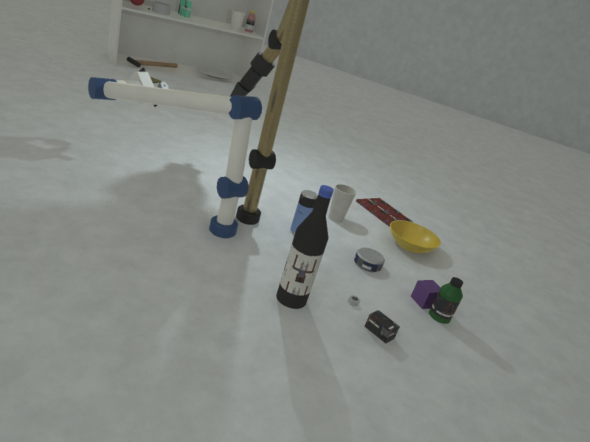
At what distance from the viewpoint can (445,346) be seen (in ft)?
3.846

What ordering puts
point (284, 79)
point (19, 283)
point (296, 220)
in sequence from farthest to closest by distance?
point (296, 220) > point (284, 79) > point (19, 283)

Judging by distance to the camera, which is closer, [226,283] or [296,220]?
[226,283]

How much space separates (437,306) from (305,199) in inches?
18.53

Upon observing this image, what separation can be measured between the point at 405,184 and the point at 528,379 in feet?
3.786

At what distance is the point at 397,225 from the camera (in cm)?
165.2

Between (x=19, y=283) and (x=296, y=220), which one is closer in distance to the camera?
(x=19, y=283)

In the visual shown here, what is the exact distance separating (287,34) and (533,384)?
1034 millimetres

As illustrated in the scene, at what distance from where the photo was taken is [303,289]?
1.124m

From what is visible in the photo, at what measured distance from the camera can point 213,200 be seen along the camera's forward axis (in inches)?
60.39

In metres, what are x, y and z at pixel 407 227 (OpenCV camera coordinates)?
(0.386, 0.021, 1.668)

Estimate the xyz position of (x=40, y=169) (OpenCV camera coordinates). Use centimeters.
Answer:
(-74.1, -15.1, 141.5)

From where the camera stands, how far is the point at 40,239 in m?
1.125

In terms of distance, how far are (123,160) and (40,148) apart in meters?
0.249

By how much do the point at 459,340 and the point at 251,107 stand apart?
77.9 centimetres

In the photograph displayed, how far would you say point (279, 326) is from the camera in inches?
42.31

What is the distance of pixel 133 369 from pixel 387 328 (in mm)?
555

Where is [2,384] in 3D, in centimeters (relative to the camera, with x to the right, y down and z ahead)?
(-46.3, 26.0, 77.0)

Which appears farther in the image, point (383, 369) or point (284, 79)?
point (284, 79)

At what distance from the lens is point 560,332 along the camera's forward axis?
1.378 meters

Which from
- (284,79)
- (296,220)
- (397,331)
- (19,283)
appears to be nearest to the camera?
(19,283)

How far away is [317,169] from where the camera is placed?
204.1 cm

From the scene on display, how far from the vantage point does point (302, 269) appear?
109.6cm
